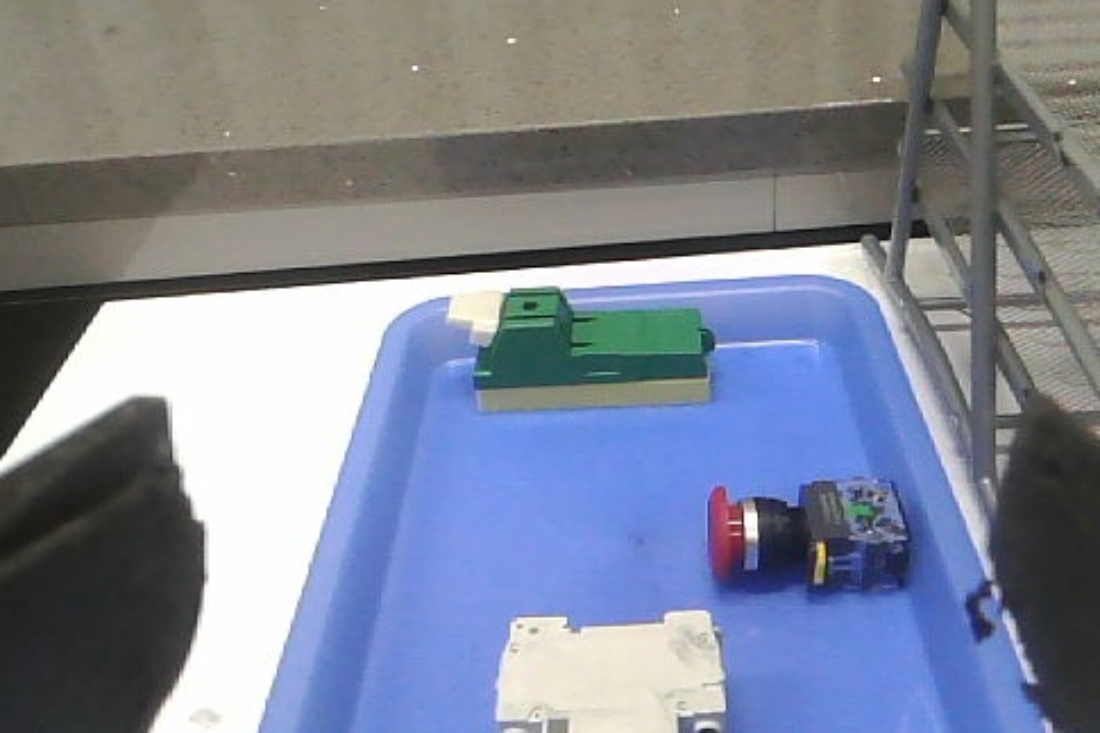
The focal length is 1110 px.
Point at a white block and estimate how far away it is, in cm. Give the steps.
Pixel: (606, 700)
Endpoints: (497, 719), (726, 719)
Apparent size = 726 - 497 = 229 px
Real size ~ 7.4 cm
Depth = focal length * real size / apparent size = 1110 * 7.4 / 229 = 35.9 cm
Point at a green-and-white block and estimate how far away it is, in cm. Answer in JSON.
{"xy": [590, 359], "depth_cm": 54.5}
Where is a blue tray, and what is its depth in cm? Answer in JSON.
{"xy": [432, 650], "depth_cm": 43.3}
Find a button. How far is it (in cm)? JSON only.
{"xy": [813, 534], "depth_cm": 43.3}
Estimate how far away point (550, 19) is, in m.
0.81
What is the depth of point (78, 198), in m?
0.66
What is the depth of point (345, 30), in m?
0.82
